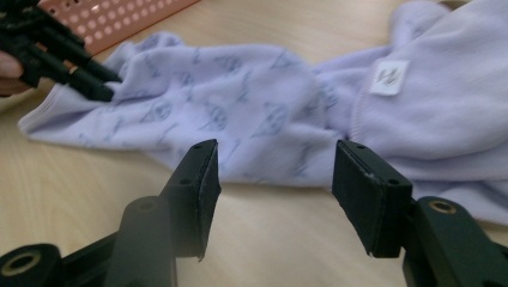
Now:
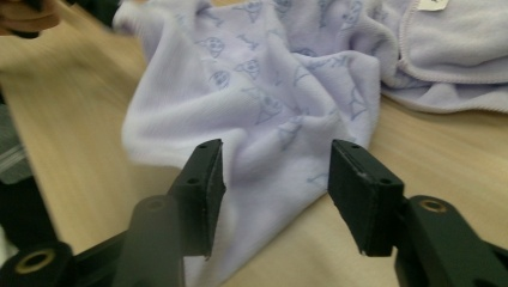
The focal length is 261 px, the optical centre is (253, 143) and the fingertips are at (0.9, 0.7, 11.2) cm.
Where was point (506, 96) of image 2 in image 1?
[467, 195]
